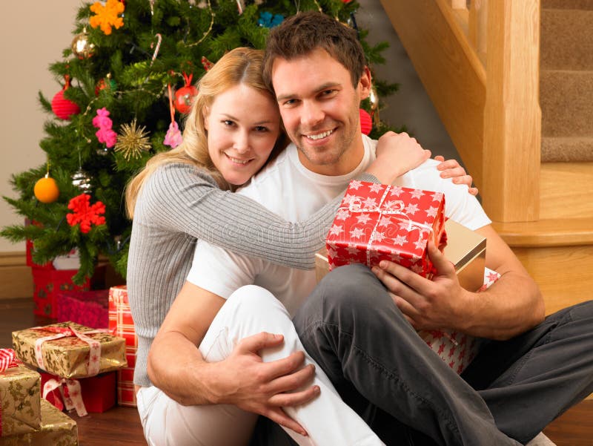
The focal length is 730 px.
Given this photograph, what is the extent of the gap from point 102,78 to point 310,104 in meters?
1.23

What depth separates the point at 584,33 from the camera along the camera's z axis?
2768 mm

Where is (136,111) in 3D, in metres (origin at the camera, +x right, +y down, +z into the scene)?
(-0.49, -0.34, 2.25)

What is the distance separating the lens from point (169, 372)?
1282mm

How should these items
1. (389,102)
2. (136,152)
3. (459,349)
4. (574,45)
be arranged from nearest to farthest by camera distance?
(459,349) < (136,152) < (574,45) < (389,102)

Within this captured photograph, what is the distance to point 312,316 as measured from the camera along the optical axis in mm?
1207

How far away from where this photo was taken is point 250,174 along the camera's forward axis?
159cm

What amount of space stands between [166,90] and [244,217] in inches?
38.2

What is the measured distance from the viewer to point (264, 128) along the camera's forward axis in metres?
1.58

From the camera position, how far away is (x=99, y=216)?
7.47 feet

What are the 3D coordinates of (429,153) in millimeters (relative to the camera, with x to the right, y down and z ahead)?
(295, -153, 1620)

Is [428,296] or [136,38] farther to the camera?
[136,38]

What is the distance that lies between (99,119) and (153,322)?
908 millimetres

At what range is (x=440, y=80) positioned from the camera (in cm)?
281

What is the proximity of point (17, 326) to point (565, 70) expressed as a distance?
2262 millimetres

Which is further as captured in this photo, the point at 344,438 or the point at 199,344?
the point at 199,344

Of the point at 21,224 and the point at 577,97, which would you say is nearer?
the point at 577,97

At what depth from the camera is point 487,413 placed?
119cm

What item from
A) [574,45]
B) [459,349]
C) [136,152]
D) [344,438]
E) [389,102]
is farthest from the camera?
[389,102]

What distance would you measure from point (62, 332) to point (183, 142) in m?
0.71

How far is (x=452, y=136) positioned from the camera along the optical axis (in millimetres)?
2633

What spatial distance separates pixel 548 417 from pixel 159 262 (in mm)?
825

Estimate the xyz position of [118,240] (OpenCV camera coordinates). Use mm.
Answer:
(-584, 58, 2393)
